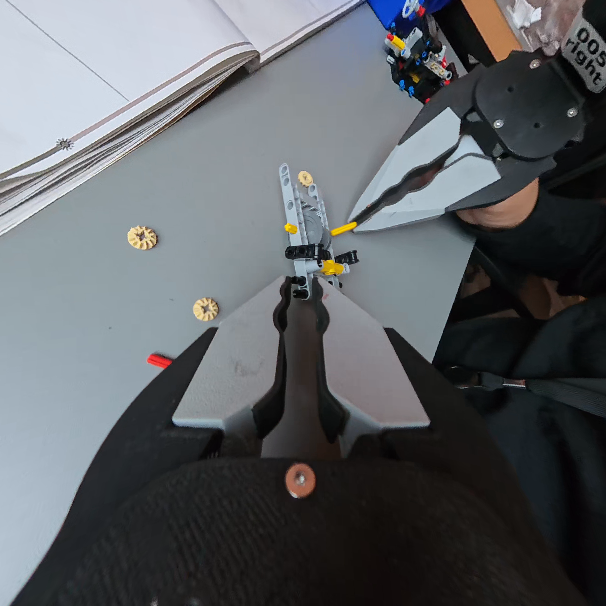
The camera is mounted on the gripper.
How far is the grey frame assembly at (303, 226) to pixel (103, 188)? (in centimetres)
10.7 centimetres.

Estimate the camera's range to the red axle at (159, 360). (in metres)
0.121 metres.

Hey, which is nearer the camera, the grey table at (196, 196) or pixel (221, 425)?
Pixel (221, 425).

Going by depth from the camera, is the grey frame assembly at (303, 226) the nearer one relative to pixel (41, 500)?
No.

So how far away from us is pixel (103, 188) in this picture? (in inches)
5.1 inches.

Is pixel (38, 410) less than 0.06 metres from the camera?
No.

